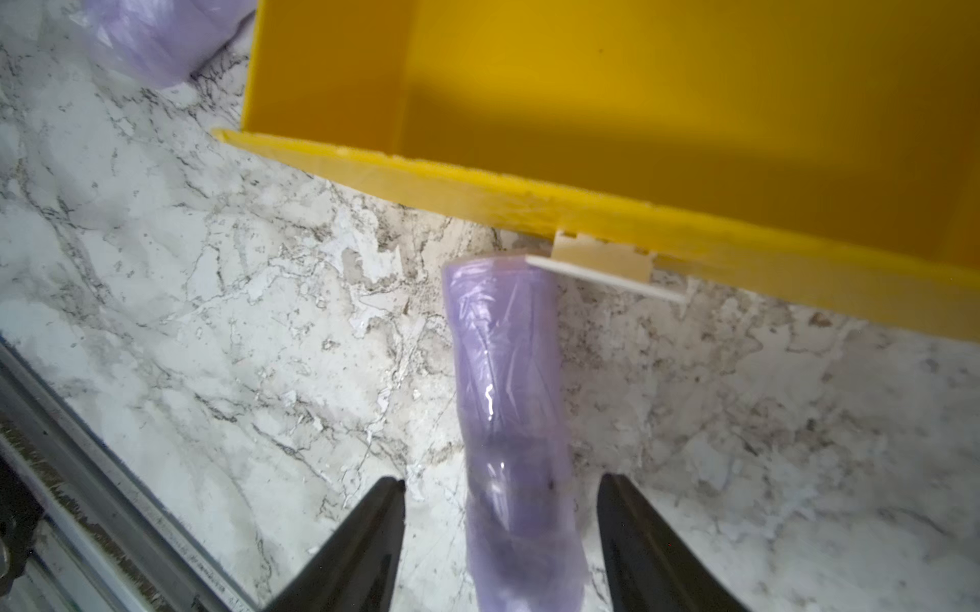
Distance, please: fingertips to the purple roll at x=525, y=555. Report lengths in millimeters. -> 19 mm.
